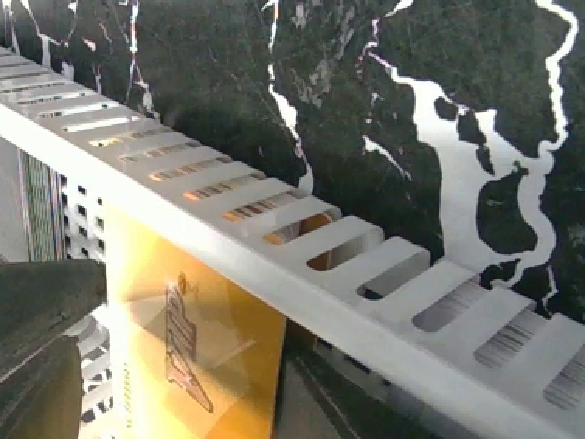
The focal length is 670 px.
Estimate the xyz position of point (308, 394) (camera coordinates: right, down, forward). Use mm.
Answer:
(2, 28, 107)

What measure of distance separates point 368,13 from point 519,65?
0.027m

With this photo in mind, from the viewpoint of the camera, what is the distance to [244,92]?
14.3 cm

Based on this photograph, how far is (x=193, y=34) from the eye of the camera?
0.148m

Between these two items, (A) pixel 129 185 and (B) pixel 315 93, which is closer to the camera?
(A) pixel 129 185

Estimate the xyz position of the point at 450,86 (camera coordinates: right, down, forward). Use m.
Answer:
(0.025, -0.021, 0.115)

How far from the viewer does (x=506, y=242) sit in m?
0.118

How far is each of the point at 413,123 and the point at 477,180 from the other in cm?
1.5

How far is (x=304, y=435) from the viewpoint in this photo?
10.9 cm

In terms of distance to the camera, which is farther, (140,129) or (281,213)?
(140,129)

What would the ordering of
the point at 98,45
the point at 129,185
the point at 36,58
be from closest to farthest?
1. the point at 129,185
2. the point at 98,45
3. the point at 36,58

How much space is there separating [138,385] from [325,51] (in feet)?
0.296

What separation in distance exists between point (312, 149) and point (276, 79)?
1.6 centimetres

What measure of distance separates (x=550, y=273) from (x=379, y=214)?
31 millimetres

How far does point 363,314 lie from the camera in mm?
88

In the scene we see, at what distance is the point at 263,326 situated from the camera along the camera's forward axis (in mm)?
124

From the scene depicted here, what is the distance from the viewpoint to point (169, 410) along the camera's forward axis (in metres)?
0.154

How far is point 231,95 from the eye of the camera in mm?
146

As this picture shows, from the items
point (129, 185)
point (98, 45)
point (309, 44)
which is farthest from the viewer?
point (98, 45)

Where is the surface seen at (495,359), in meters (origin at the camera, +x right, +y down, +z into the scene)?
(0.025, 0.018, 0.090)

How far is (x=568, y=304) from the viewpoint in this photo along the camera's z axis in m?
0.115

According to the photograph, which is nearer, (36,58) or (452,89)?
(452,89)

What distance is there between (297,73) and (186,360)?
0.064 meters
